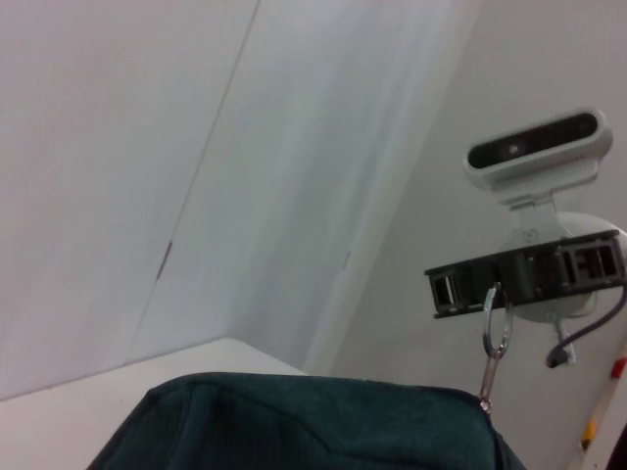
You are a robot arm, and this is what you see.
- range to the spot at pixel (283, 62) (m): 0.71
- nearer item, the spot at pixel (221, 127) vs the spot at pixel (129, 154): spot at pixel (129, 154)
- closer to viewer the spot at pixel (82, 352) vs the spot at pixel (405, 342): spot at pixel (82, 352)
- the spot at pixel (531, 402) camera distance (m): 1.58
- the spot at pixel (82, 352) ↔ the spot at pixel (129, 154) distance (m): 0.19
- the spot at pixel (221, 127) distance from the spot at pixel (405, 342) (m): 1.13
